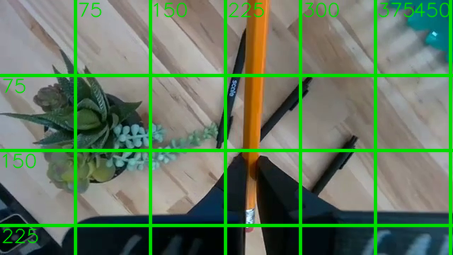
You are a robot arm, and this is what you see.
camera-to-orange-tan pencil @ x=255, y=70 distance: 3.5 inches
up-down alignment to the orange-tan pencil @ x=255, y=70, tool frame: 1.8 inches up
